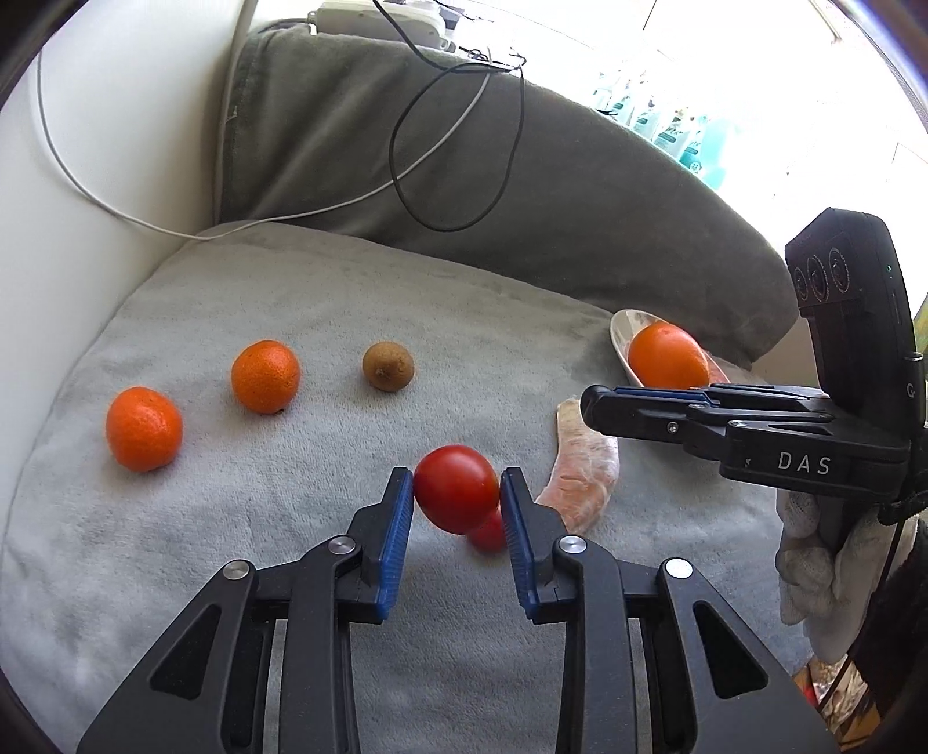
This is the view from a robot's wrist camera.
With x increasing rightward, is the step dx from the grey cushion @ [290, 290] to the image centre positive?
Yes
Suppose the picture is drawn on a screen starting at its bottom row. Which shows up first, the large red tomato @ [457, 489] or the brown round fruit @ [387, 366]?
The large red tomato
